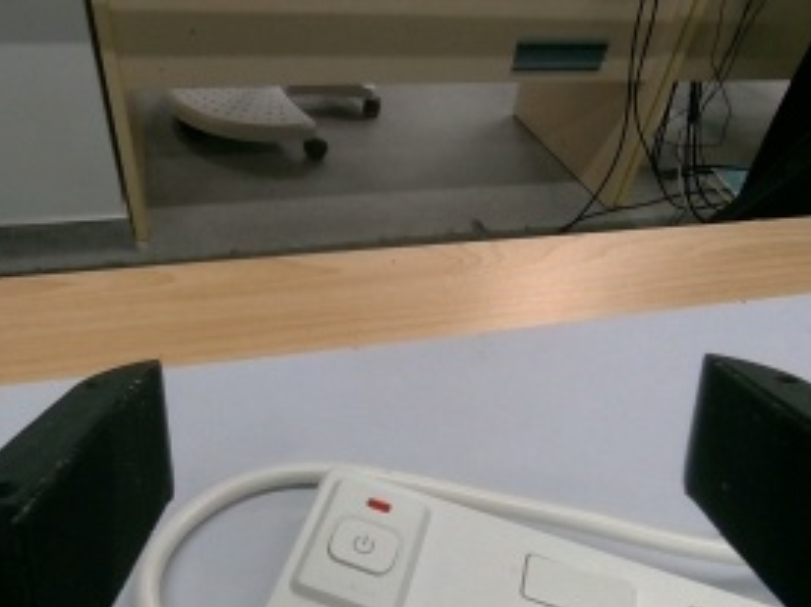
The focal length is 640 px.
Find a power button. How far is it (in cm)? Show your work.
Pixel: (361, 540)
Endpoints: (335, 536), (396, 556)
Apparent size = √((396 − 335)² + (556 − 536)²) = 64 px
Physical size ≈ 1.8 cm
Depth = focal length × physical size ÷ apparent size = 640 × 1.8 ÷ 64 = 18.0 cm
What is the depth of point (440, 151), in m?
1.84
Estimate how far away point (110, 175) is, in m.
1.29
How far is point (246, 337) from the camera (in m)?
0.30
